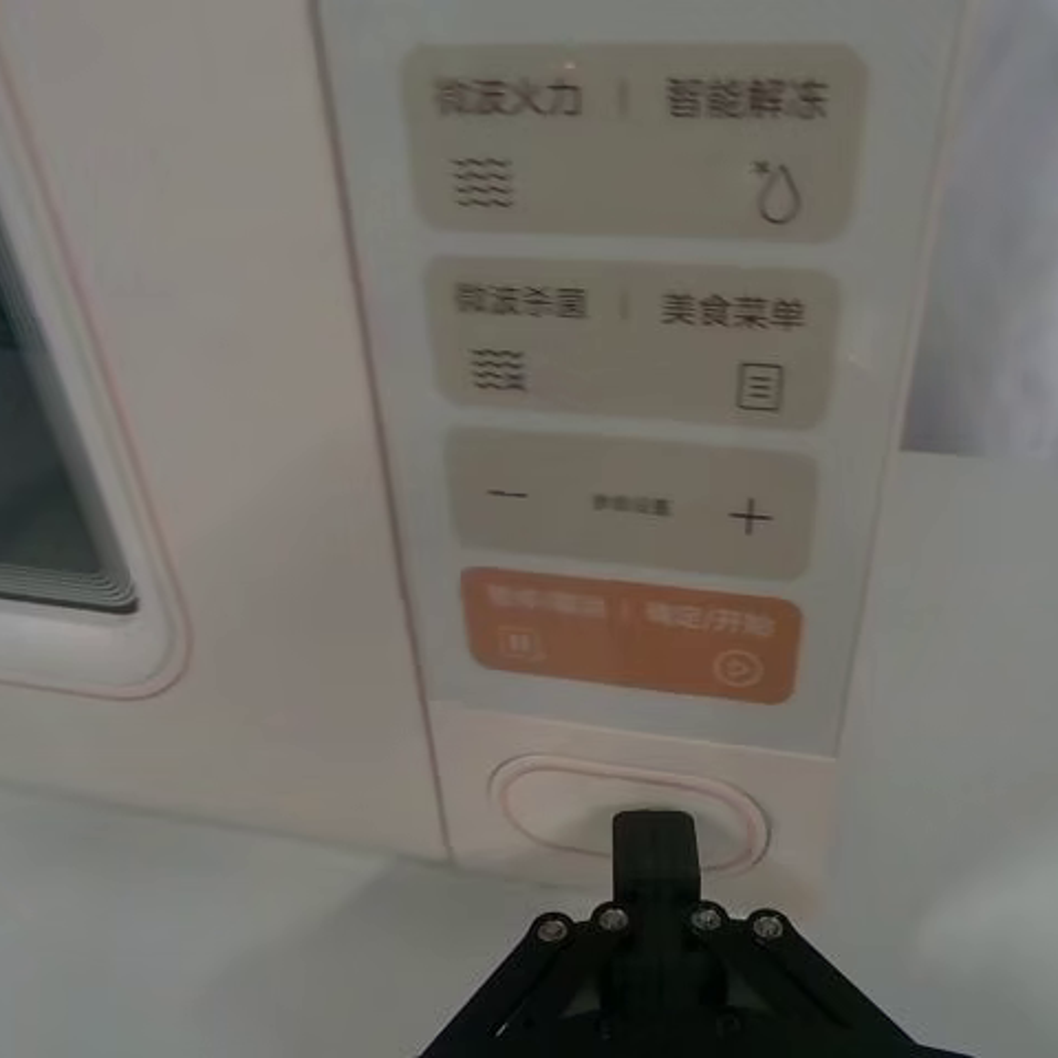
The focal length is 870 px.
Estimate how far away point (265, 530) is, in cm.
15.7
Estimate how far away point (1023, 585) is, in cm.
31.7
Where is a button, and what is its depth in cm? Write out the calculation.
Position in the image: (695, 508)
Opposite edges: (451, 486), (811, 519)
Span in the image = sqrt((811 - 451)**2 + (519 - 486)**2) = 362 px
Real span ~ 5.8 cm
Depth = focal length * real span / span in the image = 870 * 5.8 / 362 = 13.9 cm
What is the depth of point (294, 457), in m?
0.147
